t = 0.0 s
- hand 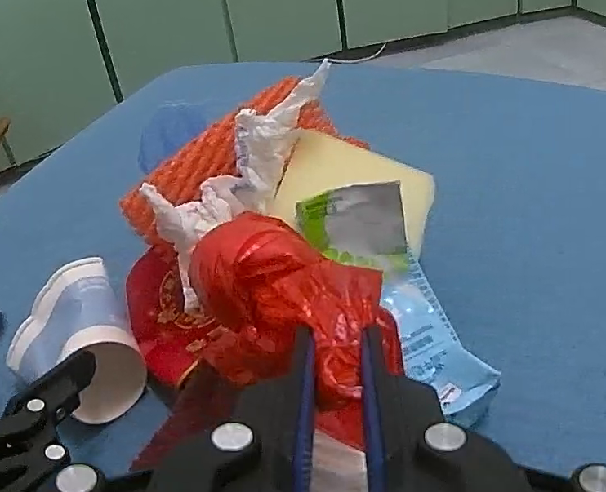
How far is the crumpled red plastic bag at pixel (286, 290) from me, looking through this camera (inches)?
roughly 5.6 inches

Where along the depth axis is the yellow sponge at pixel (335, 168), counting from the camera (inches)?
roughly 10.0 inches

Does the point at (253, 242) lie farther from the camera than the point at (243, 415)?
yes

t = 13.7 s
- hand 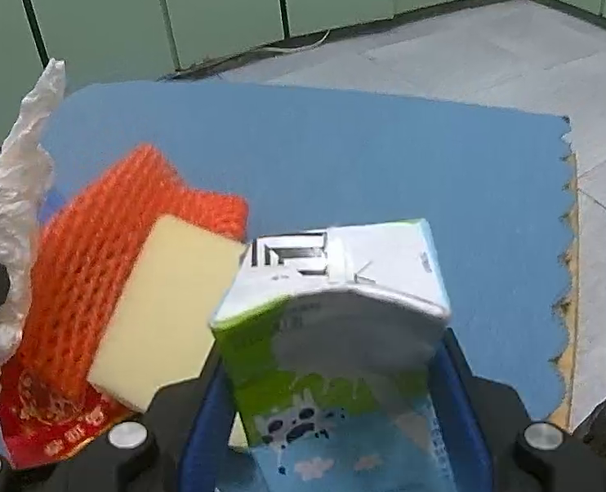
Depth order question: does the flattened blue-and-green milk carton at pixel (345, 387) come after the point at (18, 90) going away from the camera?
no

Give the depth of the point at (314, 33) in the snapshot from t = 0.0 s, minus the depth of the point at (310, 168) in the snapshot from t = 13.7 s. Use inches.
54.3 inches

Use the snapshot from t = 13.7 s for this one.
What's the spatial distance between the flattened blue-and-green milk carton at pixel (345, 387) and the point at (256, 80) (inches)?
roughly 66.6 inches

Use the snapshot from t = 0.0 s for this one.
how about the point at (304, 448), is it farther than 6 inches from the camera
no

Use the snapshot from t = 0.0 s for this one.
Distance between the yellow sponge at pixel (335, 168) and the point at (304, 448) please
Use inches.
roughly 7.4 inches

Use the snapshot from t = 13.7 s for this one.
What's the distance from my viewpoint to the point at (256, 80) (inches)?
roughly 66.1 inches

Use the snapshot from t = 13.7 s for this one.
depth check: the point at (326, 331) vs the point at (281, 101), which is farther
the point at (281, 101)

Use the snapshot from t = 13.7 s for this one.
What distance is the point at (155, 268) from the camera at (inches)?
roughly 8.6 inches

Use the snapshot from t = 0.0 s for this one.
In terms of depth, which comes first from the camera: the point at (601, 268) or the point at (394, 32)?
the point at (601, 268)

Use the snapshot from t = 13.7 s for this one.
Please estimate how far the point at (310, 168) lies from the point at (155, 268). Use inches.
roughly 7.6 inches

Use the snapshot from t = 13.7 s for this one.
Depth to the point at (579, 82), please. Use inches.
roughly 57.9 inches

